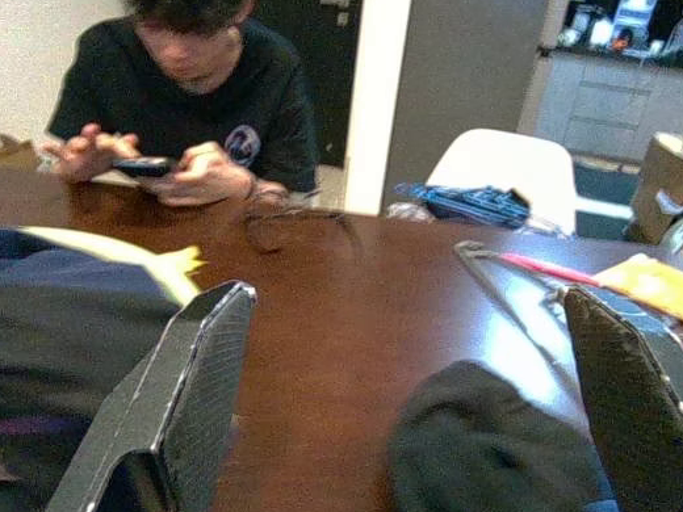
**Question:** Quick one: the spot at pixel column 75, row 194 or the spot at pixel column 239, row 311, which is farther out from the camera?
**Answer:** Farther: the spot at pixel column 75, row 194

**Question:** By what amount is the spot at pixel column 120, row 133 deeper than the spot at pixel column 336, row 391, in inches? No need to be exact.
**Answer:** By about 18 inches.

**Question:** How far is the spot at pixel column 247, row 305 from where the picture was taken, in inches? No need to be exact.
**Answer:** I'd estimate 4 inches.

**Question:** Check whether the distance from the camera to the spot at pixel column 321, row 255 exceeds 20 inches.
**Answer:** yes

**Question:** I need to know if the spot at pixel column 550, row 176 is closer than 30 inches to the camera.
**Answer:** no

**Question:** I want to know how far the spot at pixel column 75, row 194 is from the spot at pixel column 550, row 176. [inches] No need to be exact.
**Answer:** Just about 34 inches.

